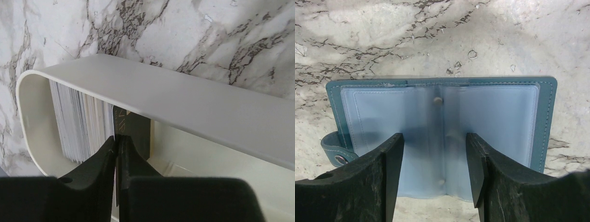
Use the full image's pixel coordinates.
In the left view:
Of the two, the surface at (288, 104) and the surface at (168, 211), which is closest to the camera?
The surface at (168, 211), by the look of it.
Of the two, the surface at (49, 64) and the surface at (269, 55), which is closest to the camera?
The surface at (269, 55), by the look of it.
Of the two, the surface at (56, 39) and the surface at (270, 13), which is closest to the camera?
The surface at (270, 13), by the look of it.
